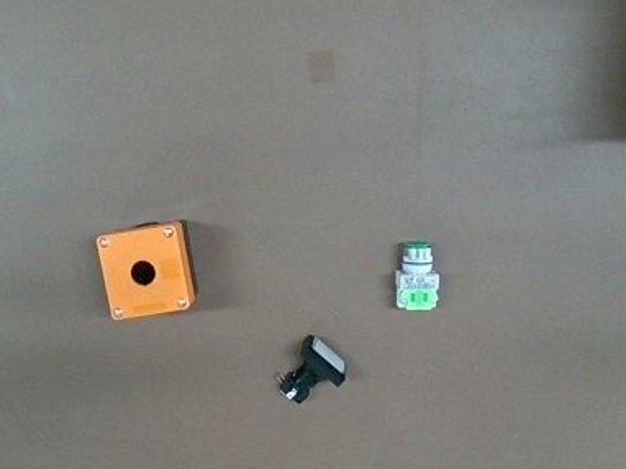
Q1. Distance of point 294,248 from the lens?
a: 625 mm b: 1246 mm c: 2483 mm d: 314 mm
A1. a

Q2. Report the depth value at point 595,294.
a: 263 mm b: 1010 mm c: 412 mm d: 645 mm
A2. d

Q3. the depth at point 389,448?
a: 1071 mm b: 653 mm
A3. b

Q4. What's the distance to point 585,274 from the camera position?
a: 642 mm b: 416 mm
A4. a

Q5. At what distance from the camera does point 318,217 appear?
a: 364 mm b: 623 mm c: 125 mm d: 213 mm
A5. b

